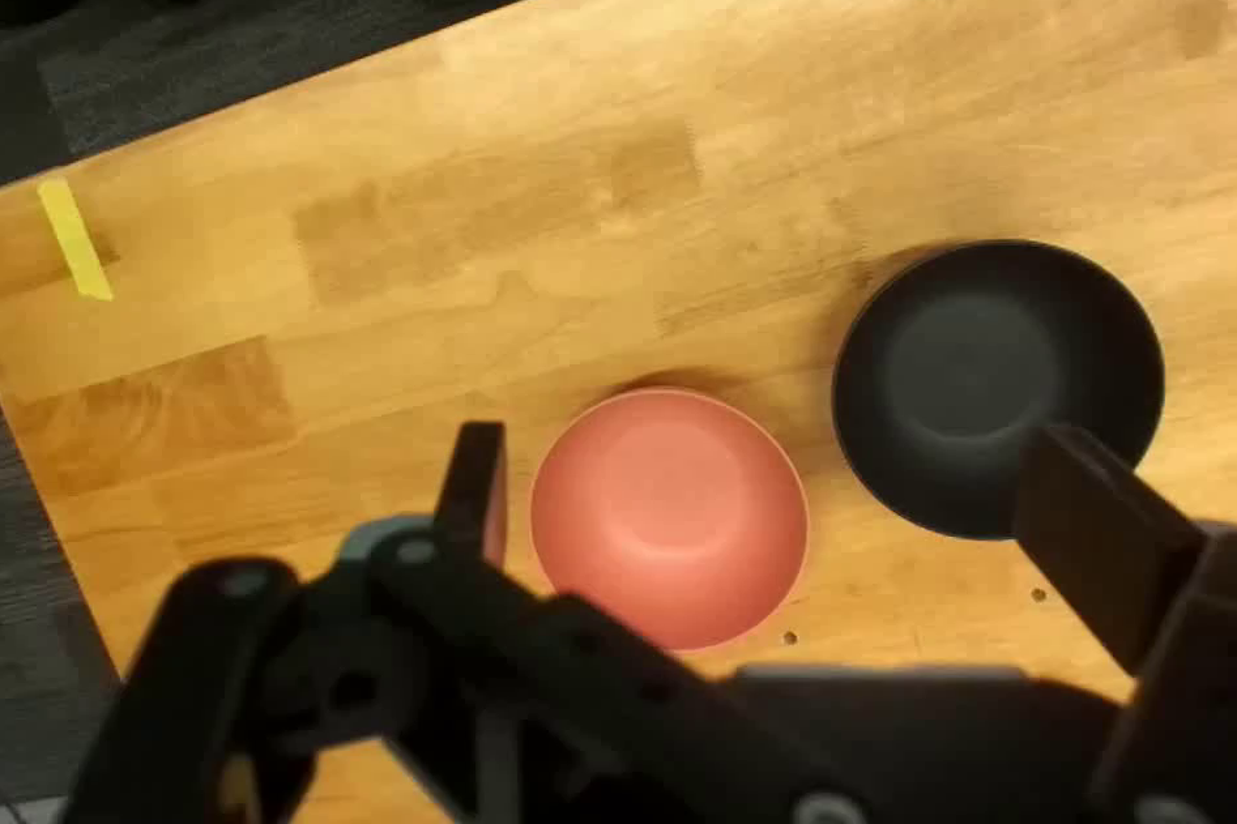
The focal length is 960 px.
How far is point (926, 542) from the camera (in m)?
0.61
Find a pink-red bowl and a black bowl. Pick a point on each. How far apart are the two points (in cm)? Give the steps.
Pink-red bowl: at (669, 495), depth ≈ 64.1 cm
Black bowl: at (1001, 345), depth ≈ 57.1 cm
Offset in the image plane ≈ 21.6 cm
Depth offset = 64.1 - 57.1 = 7.0 cm
Total distance = √(offset in the image plane² + depth offset²) = √(21.6² + 7.0²) = 22.7 cm
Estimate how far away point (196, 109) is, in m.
1.48
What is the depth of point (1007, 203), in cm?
55.4
